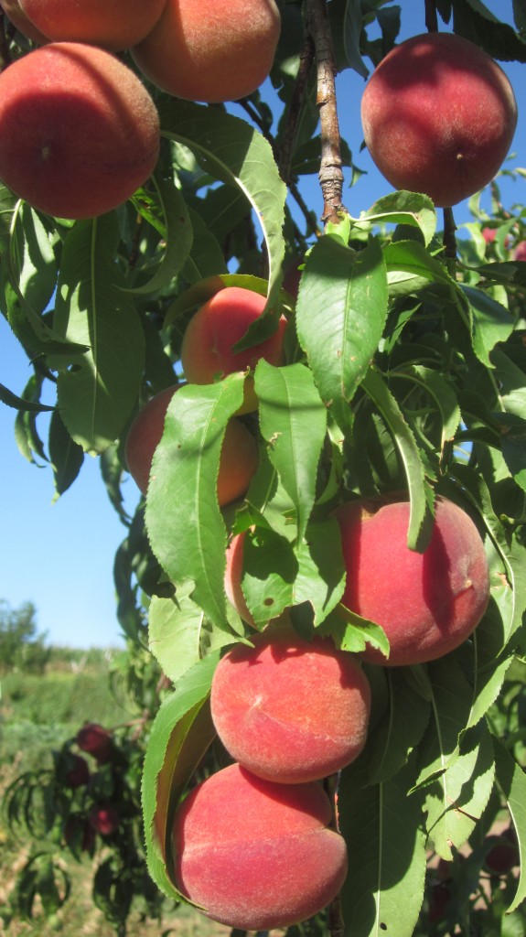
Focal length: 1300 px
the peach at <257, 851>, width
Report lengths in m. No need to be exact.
0.07 meters
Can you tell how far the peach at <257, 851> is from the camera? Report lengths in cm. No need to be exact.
52 centimeters
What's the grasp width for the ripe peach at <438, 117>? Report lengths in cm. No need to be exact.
8 centimeters
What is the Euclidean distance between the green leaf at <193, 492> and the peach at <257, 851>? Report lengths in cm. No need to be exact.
15 centimeters
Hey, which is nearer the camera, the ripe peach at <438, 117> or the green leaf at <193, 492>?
the green leaf
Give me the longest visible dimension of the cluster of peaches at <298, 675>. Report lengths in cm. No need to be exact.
25 centimeters
